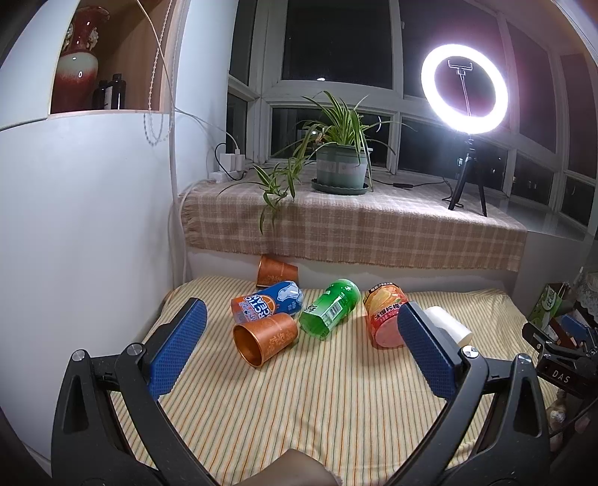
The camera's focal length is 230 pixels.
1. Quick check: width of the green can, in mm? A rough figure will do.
Probably around 55 millimeters.
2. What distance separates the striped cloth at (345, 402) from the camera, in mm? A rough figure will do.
Approximately 256 millimeters.
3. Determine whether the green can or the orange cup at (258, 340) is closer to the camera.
That would be the orange cup.
